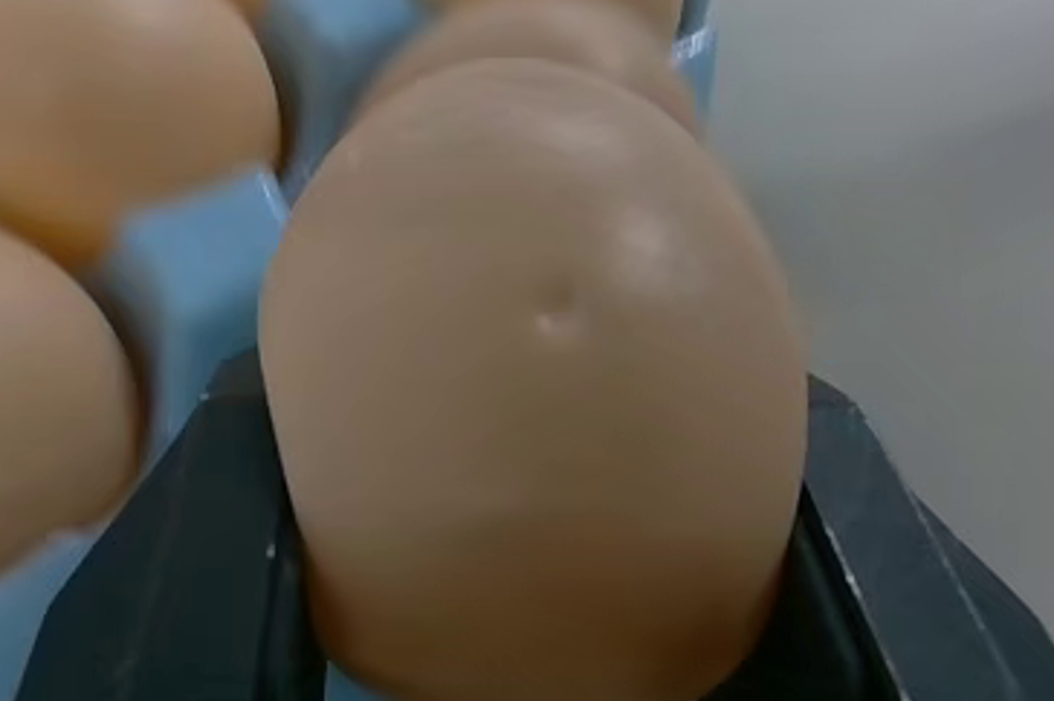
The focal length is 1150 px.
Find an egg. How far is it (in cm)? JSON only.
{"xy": [537, 378], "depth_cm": 6.4}
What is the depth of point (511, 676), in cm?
6.8
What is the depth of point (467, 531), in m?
0.065
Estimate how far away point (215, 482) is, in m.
0.068
